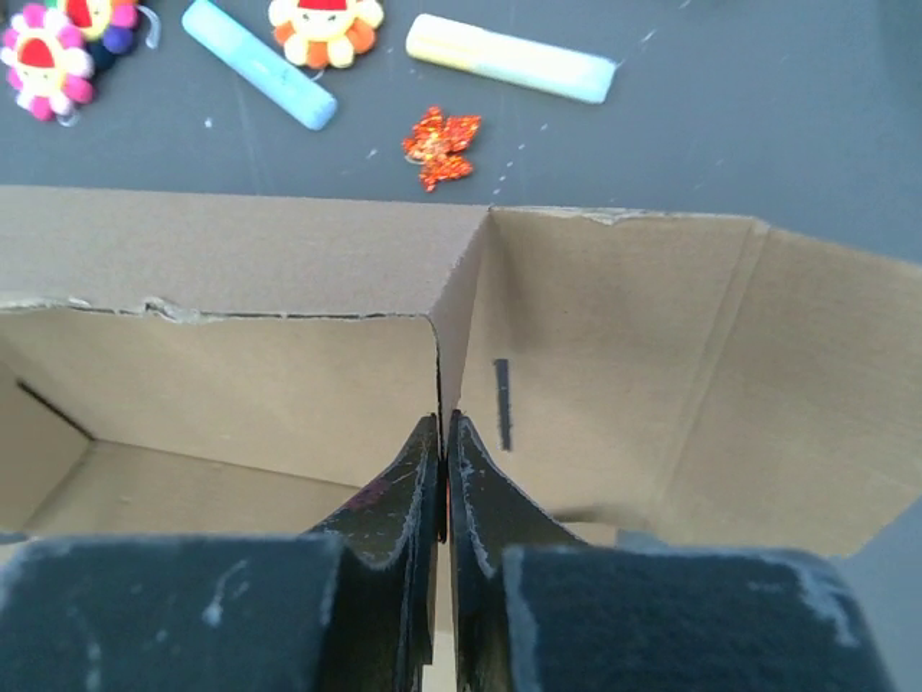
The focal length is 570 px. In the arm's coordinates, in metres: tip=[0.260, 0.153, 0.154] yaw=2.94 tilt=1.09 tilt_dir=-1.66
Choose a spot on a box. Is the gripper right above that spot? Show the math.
Box: pixel (219, 361)
Spot straight below the gripper: (496, 445)
Offset right in the picture ≈ -0.123 m
Offset up in the picture ≈ 0.036 m
Picture right, in the arm's axes = (cos(yaw), sin(yaw)) = (cos(2.94), sin(2.94)) = (-0.980, 0.200)
Picture up, in the arm's axes = (-sin(yaw), cos(yaw)) = (-0.200, -0.980)
Move = offset right × picture right + offset up × picture up = -0.123 × (-0.980, 0.200) + 0.036 × (-0.200, -0.980) = (0.113, -0.060) m
Target = tip + move = (0.260, 0.153) + (0.113, -0.060) = (0.373, 0.093) m
Distance to move = √(0.113² + (-0.060)²) = 0.128 m
Lined up (within 0.02 m)? 0.128 ≥ 0.02, so no
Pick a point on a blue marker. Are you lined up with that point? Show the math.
Blue marker: pixel (248, 56)
Spot straight below the gripper: (496, 445)
Offset right in the picture ≈ -0.149 m
Offset up in the picture ≈ 0.228 m
Picture right, in the arm's axes = (cos(yaw), sin(yaw)) = (cos(2.94), sin(2.94)) = (-0.980, 0.200)
Picture up, in the arm's axes = (-sin(yaw), cos(yaw)) = (-0.200, -0.980)
Move = offset right × picture right + offset up × picture up = -0.149 × (-0.980, 0.200) + 0.228 × (-0.200, -0.980) = (0.100, -0.253) m
Target = tip + move = (0.260, 0.153) + (0.100, -0.253) = (0.360, -0.100) m
Distance to move = √(0.100² + (-0.253)²) = 0.272 m
Lined up (within 0.02 m)? 0.272 ≥ 0.02, so no
